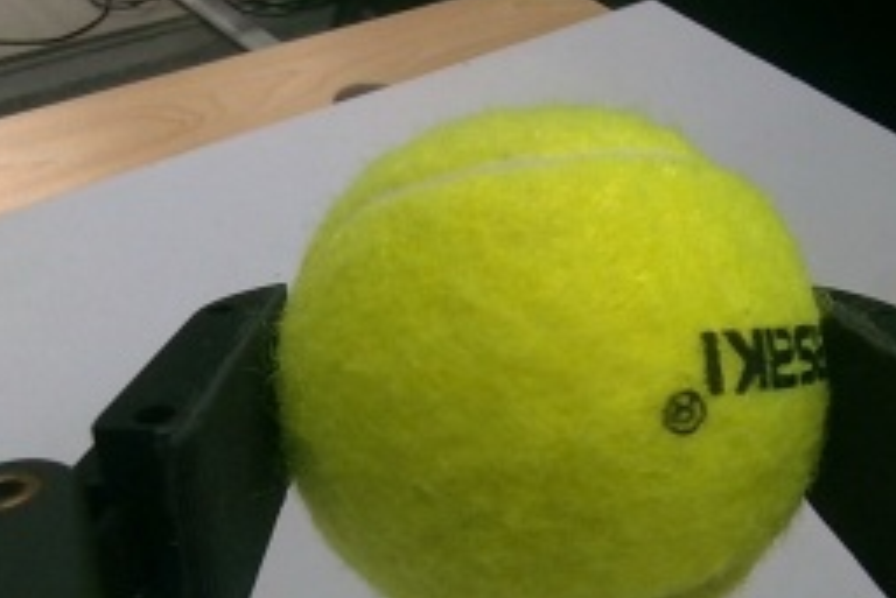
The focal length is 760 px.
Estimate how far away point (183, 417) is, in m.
0.076
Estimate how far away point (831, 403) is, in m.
0.098
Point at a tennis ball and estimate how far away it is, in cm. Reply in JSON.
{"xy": [551, 389], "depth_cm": 7.8}
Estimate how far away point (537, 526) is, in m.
0.082
